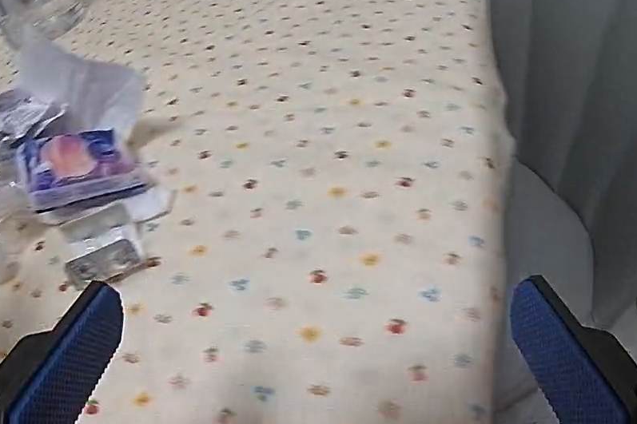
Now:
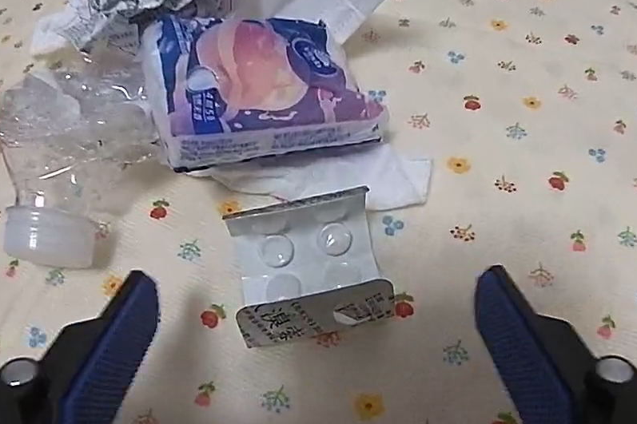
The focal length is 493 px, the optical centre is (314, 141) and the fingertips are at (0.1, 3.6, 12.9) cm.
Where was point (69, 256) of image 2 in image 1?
out of view
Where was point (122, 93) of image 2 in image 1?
[11, 185]
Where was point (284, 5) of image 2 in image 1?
[96, 122]
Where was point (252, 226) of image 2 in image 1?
[76, 235]
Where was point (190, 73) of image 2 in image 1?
[37, 165]
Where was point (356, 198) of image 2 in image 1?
[119, 210]
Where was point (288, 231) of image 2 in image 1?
[94, 235]
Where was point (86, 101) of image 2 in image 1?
out of view
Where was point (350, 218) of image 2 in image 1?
[123, 224]
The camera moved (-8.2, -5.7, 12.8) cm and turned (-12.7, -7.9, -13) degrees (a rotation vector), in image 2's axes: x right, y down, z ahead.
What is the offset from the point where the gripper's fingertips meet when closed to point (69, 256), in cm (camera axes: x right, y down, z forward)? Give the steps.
In image 1: out of view, so can't triangulate
Depth ≈ 14.0 cm
Right of the camera ≈ -7.8 cm
Down from the camera ≈ 3.7 cm
From the fingertips = (right, down, depth) − fingertips = (-7.8, 3.7, 14.0) − (0.1, 3.6, 12.9) = (-7.9, 0.1, 1.1) cm
Between the fingers? no
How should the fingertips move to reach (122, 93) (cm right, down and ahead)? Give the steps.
In image 1: (11, 185)
Lens distortion: noticeable, but triangulation still works here
Corrected for the turn = (11, 185) rotated by (12.7, 7.9, 13) degrees = (103, 18)
Parallax in y = 18 − 93 = -75 px
Pixels from centre = 18 − 141 = -123 px
Depth = (focal length × move down − pixels from centre × move ahead) ÷ parallax = (493 × (-5.7) − (-123) × 12.8) ÷ (-75) = (-2810.1 − (-1574.4)) ÷ (-75) = -1235.7 ÷ (-75) = 16.5 cm
Right of the camera ≈ -6.8 cm
Down from the camera ≈ -1.7 cm
From the fingertips = (right, down, depth) − fingertips = (-6.8, -1.7, 16.5) − (0.1, 3.6, 12.9) = (-6.9, -5.3, 3.6) cm
Between the fingers? no
